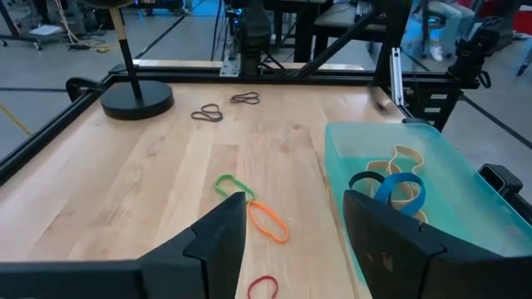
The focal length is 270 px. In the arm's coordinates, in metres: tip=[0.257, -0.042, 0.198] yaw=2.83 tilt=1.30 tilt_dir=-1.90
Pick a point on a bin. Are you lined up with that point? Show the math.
Bin: pixel (432, 178)
Where the gripper would land if lowered vertically: below the picture
Error right in the picture ≈ 0.261 m
Error up in the picture ≈ 0.243 m
Picture right, in the arm's axes = (cos(yaw), sin(yaw)) = (cos(2.83), sin(2.83)) = (-0.952, 0.307)
Picture up, in the arm's axes = (-sin(yaw), cos(yaw)) = (-0.307, -0.952)
Move = error right * picture right + error up * picture up = 0.261 * (-0.952, 0.307) + 0.243 * (-0.307, -0.952) = (-0.323, -0.151) m
Goal = tip + move = (0.257, -0.042) + (-0.323, -0.151) = (-0.066, -0.193) m
Distance to move = sqrt((-0.323)^2 + (-0.151)^2) = 0.357 m
Lined up (within 0.02 m)? 0.357 >= 0.02, so no
